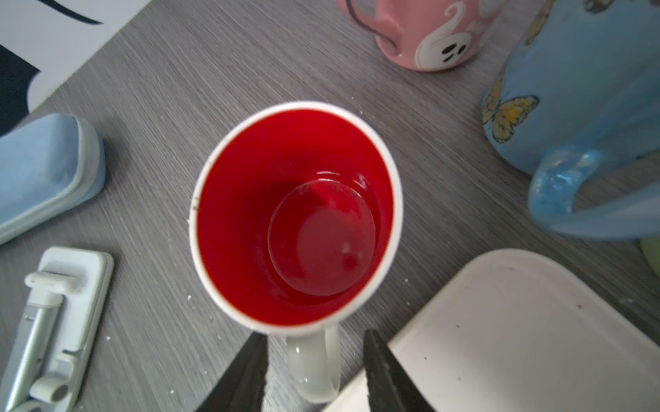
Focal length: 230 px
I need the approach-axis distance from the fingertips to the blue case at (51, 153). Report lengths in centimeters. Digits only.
12.3
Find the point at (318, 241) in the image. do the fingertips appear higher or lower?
lower
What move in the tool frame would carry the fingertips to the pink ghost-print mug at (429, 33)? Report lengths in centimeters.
right 7.4 / up 11.4 / forward 11.2
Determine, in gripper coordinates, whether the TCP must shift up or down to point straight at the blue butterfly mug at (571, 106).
up
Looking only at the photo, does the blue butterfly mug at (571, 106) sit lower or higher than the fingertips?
higher
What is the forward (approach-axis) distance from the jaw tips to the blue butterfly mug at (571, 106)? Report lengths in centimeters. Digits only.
4.3
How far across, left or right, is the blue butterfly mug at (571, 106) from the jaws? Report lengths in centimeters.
right 11.0
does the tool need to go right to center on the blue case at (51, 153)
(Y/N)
N
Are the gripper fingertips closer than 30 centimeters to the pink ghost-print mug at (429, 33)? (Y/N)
Y
